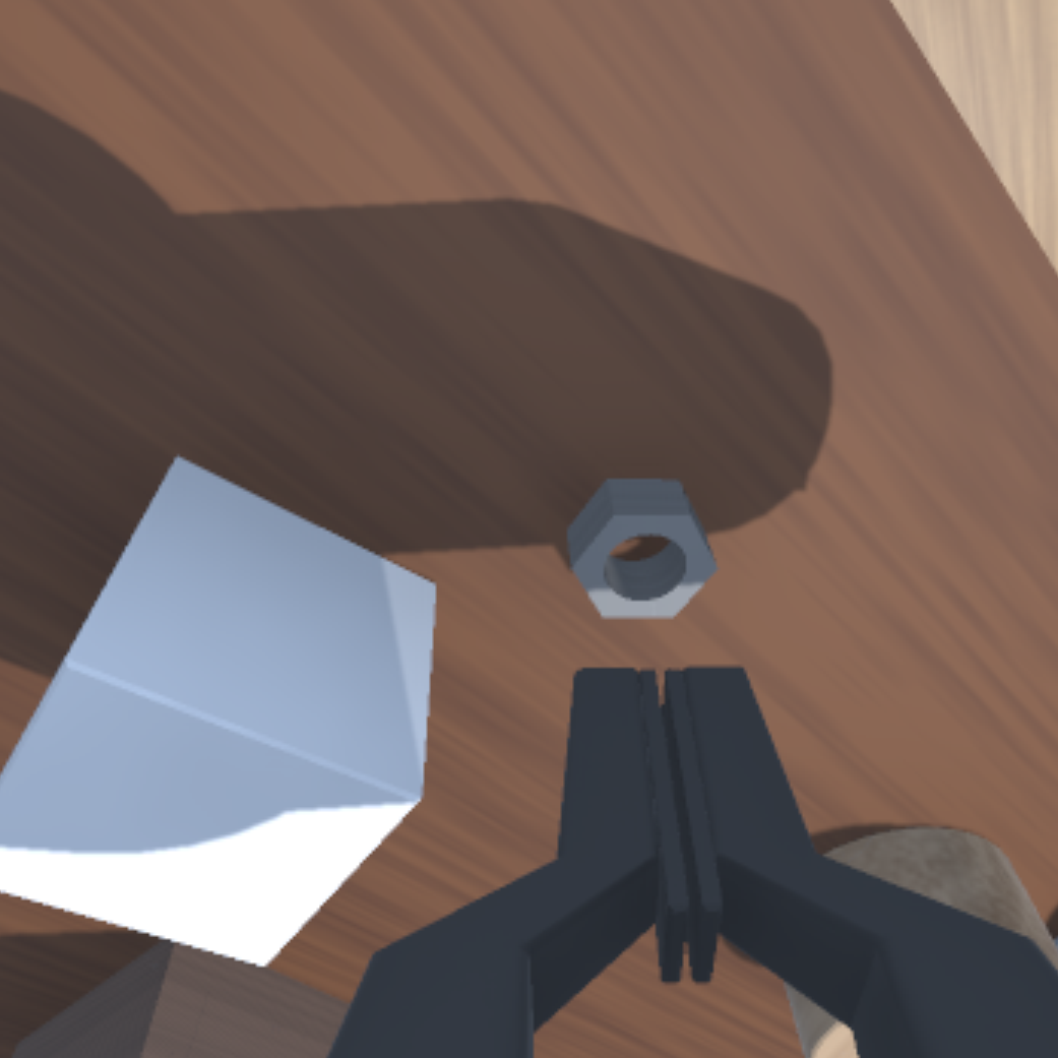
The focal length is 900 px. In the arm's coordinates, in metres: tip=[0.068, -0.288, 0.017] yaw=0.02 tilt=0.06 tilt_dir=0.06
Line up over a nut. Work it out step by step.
Nut: at (644, 577)
Spot straight below the gripper: (617, 523)
Error right in the picture ~ 0.003 m
Error up in the picture ~ -0.006 m
Picture right, in the arm's axes = (cos(yaw), sin(yaw)) = (cos(0.02), sin(0.02)) = (1.000, 0.020)
Picture up, in the arm's axes = (-sin(yaw), cos(yaw)) = (-0.020, 1.000)
Move = error right * picture right + error up * picture up = 0.003 * (1.000, 0.020) + (-0.006) * (-0.020, 1.000) = (0.003, -0.006) m
Target = tip + move = (0.068, -0.288) + (0.003, -0.006) = (0.071, -0.294) m
Length of the move = sqrt(0.003**2 + (-0.006)**2) = 0.007 m
Lined up to begin with (within 0.02 m)? 0.007 < 0.02, so yes
